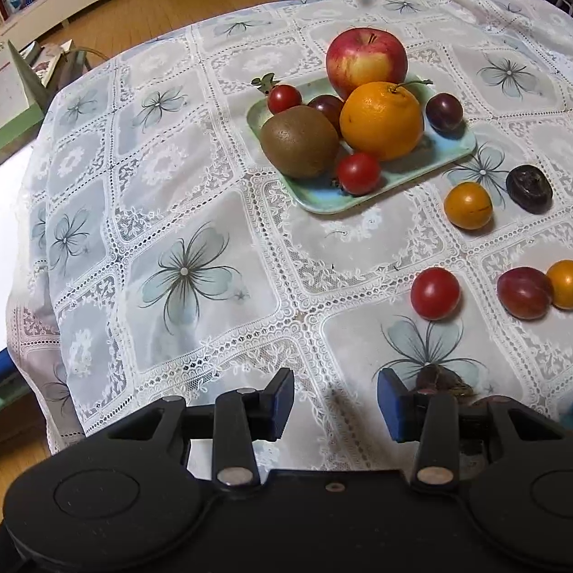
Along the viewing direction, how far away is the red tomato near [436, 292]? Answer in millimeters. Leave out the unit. 209
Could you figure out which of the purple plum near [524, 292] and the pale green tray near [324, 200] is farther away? pale green tray
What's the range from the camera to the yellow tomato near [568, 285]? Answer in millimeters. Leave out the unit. 206
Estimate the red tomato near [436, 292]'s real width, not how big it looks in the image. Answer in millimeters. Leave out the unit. 35
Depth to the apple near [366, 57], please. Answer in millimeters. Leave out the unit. 227
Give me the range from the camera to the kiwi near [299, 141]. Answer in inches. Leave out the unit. 8.8
